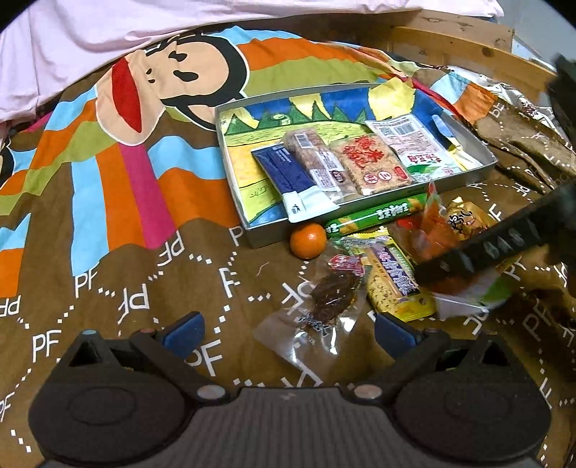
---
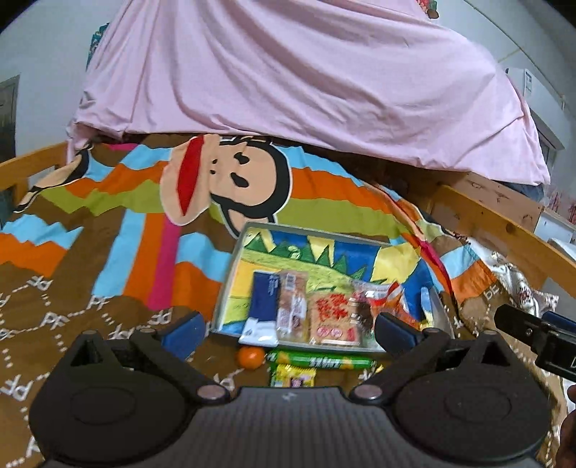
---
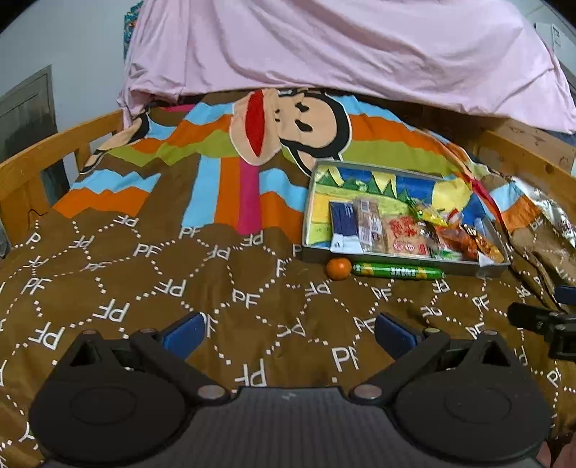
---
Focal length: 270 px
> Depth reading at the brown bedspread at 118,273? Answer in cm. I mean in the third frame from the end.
19.2
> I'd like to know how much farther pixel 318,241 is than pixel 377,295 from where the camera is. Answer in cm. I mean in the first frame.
4.2
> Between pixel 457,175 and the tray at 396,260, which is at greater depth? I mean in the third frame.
pixel 457,175
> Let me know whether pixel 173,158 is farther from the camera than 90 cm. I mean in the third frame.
no
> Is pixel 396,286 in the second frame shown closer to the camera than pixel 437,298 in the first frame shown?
no
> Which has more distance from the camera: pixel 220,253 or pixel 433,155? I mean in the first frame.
pixel 433,155
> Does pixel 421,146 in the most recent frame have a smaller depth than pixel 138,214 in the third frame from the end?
no
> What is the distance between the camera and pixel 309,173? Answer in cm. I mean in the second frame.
60.8
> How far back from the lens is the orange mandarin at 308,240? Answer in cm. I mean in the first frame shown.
23.3
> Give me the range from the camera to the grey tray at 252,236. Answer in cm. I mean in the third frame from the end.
24.1
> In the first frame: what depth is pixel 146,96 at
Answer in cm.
32.3
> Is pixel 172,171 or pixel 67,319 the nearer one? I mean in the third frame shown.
pixel 67,319
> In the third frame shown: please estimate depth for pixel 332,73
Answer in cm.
61.4
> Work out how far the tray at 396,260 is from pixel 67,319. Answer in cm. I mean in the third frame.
40.1
